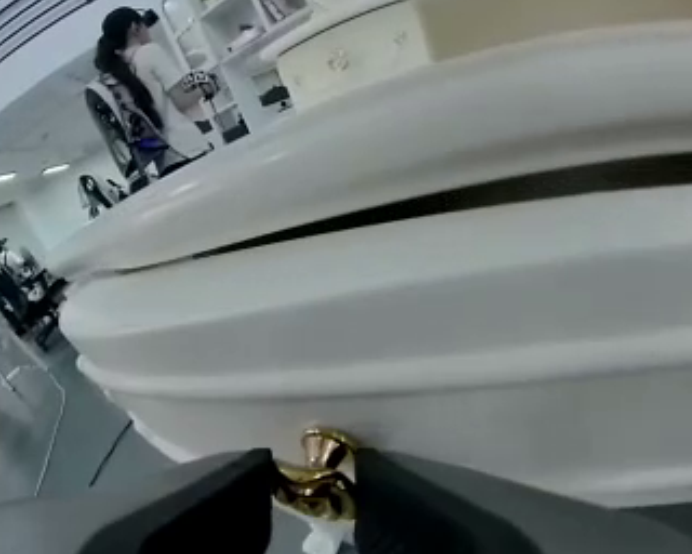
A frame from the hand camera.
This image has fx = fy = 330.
Q1. Can you tell me which is farther away, the surface at (282,223) or the surface at (55,74)?
A1. The surface at (55,74).

Q2. How much is the distance from the surface at (442,286) to the surface at (57,449) in m? Round it.
A2. 1.96 metres.

Q3. distance from the surface at (409,9) to the surface at (282,223) in m? Round it.
A3. 0.32 metres.

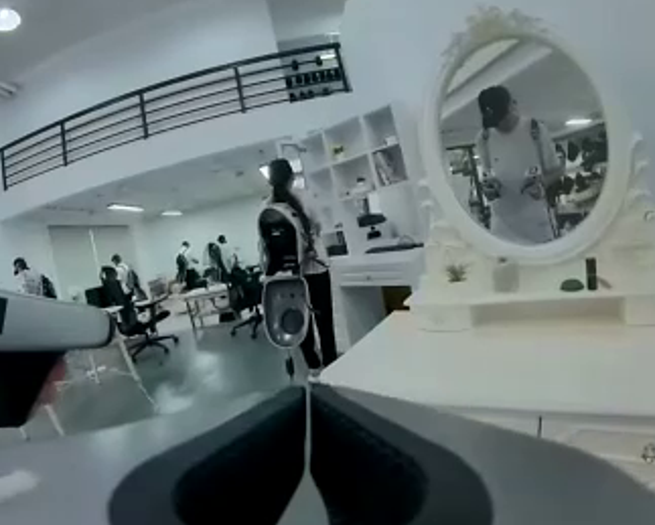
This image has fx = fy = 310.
Q4. Can you tell me which is farther away, the surface at (447,17) or the surface at (353,209)?
A4. The surface at (353,209).

Q5. How much is the distance from the tabletop at (572,376) to the surface at (140,394) in m? Round it.
A5. 2.96 metres.

Q6. distance from the surface at (353,209) to the surface at (522,367) in m? Round it.
A6. 2.34 metres.

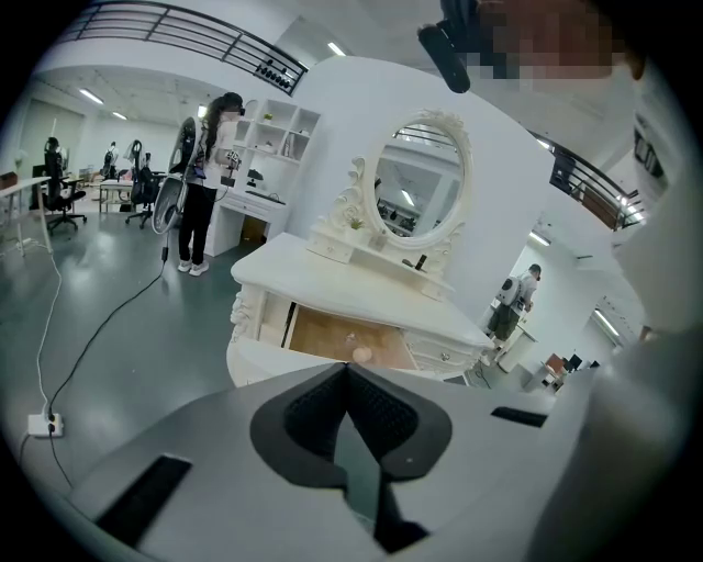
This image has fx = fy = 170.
Q7. Can you tell me which is farther away, the surface at (315,382) or the surface at (410,167)?
A7. The surface at (410,167).

Q8. How much is the distance from the surface at (323,266) to the surface at (337,325) in m? Round it.
A8. 0.20 metres.

Q9. distance from the surface at (410,167) to the surface at (216,332) in m? Round it.
A9. 1.51 metres.

